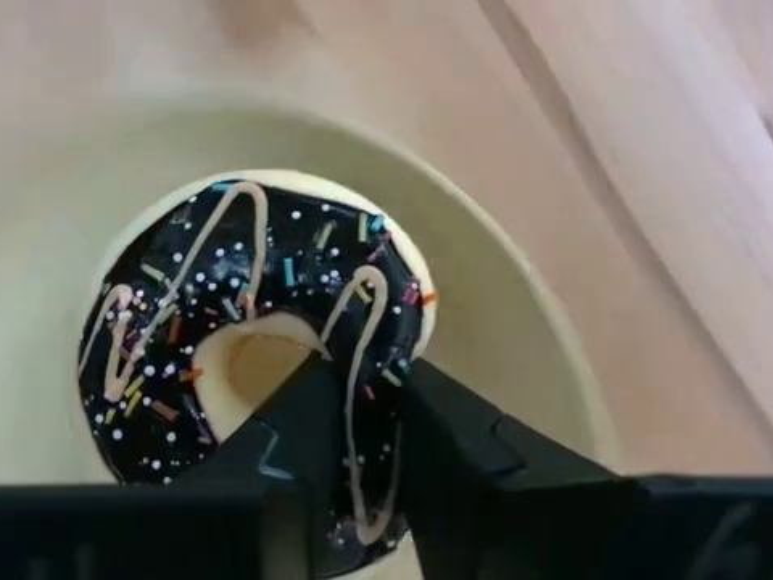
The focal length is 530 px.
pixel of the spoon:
can't see any spoon
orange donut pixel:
no orange donut in this image
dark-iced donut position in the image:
(252, 348)
